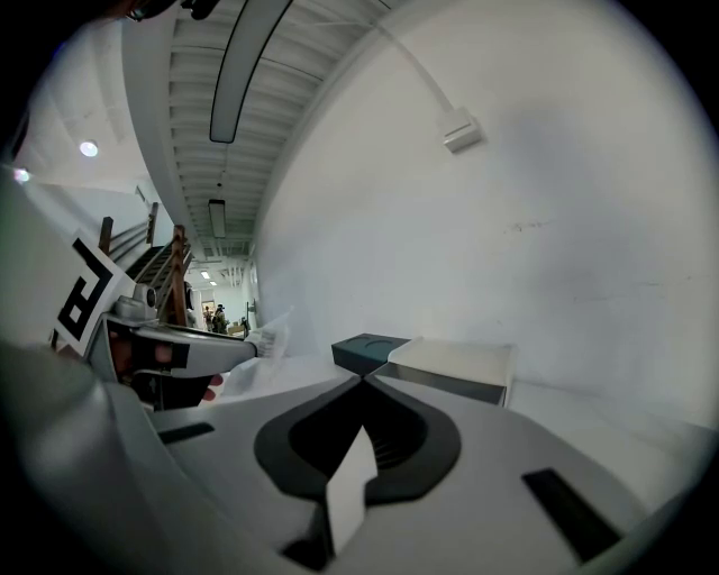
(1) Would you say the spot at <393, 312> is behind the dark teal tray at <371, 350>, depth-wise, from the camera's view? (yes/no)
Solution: yes
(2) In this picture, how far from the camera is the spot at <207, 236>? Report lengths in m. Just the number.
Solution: 2.695
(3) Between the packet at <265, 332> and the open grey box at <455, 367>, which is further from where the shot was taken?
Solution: open grey box
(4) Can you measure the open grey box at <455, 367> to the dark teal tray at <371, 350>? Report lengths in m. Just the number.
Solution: 0.227
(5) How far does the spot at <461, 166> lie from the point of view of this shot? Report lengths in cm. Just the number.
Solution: 31.6
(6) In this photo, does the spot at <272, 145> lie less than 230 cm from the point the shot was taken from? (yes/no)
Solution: yes
